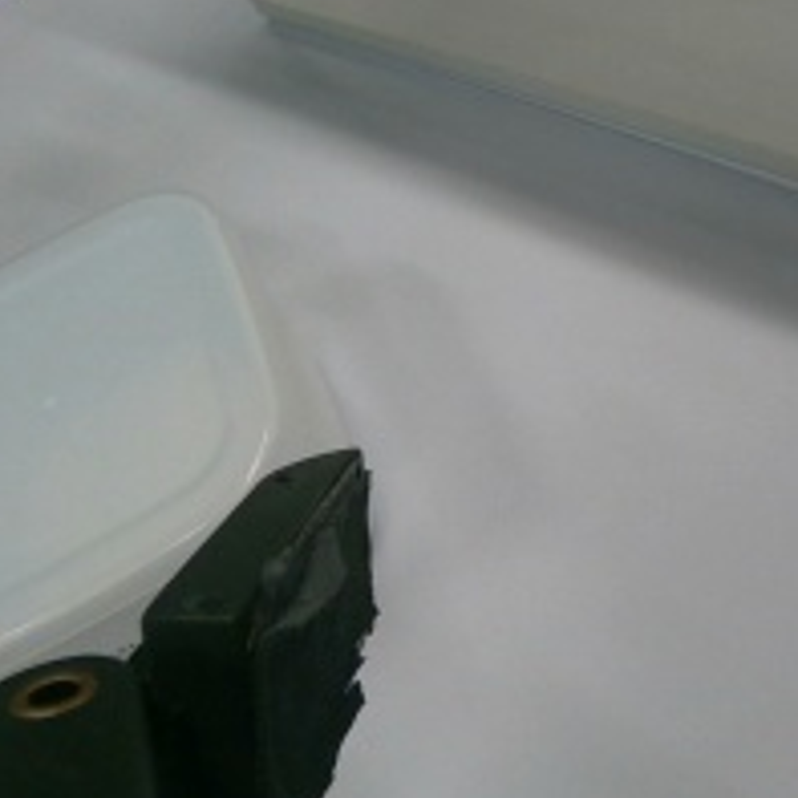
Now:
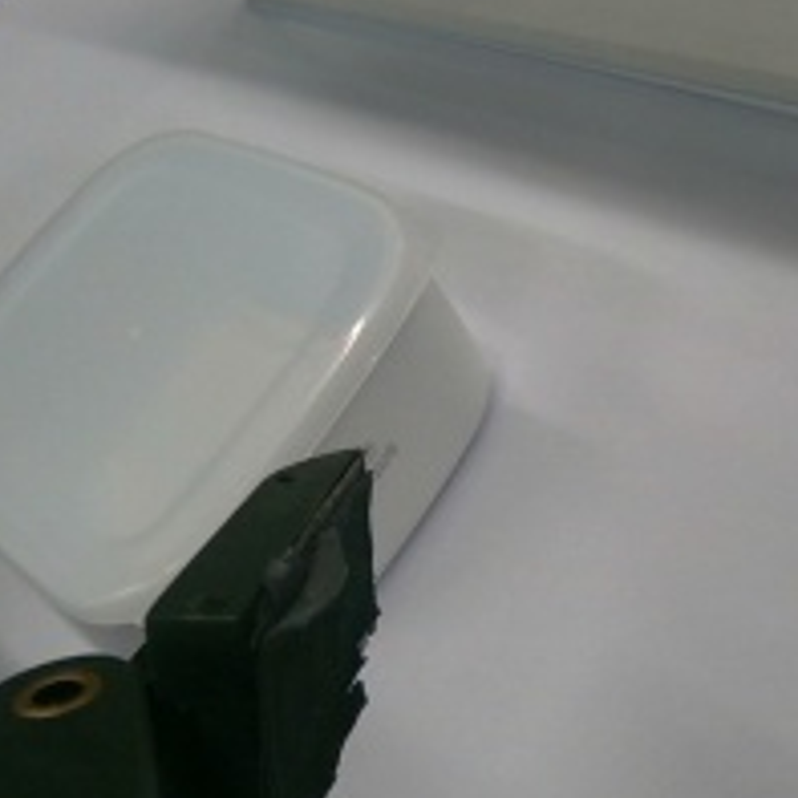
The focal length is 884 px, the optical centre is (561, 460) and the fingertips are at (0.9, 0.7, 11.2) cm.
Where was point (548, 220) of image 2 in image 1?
[560, 270]
